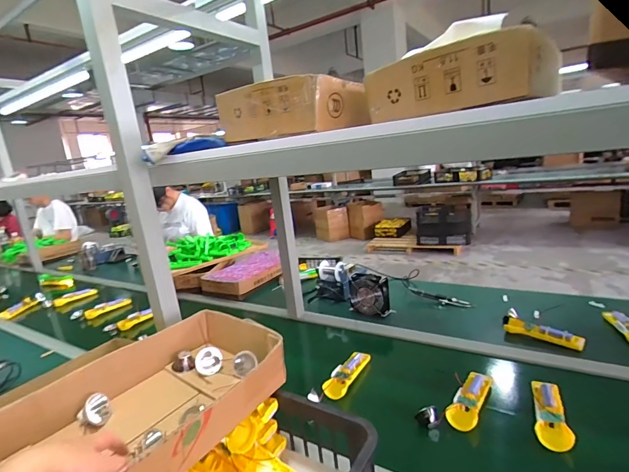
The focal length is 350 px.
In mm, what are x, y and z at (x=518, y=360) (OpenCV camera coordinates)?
(462, 282, 803)

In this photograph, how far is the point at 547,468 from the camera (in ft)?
1.912

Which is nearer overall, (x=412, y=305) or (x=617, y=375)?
(x=617, y=375)

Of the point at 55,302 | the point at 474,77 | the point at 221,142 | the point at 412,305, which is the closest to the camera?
the point at 474,77

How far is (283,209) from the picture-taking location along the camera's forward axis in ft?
3.458

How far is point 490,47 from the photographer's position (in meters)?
0.405

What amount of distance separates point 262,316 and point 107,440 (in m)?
0.819

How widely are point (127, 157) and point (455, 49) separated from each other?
572 millimetres

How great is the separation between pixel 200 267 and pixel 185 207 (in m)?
0.657

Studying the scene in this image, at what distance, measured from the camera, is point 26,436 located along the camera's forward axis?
0.468 meters

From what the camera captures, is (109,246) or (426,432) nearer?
(426,432)

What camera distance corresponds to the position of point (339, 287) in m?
1.196

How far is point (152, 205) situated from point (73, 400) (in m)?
0.353

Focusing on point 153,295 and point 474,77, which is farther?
point 153,295

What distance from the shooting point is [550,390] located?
669 millimetres

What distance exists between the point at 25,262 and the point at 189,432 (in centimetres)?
245.1

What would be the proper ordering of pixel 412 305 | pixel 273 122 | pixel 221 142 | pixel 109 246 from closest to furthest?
pixel 273 122, pixel 221 142, pixel 412 305, pixel 109 246

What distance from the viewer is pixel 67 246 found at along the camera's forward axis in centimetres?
245.8

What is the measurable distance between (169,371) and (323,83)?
0.538 metres

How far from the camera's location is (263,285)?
144.9 centimetres

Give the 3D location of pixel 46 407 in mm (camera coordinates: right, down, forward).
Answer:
(-373, 237, 492)

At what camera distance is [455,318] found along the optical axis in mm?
1051

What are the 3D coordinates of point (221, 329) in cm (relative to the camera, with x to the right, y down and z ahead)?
(-17.9, 18.1, 68.4)
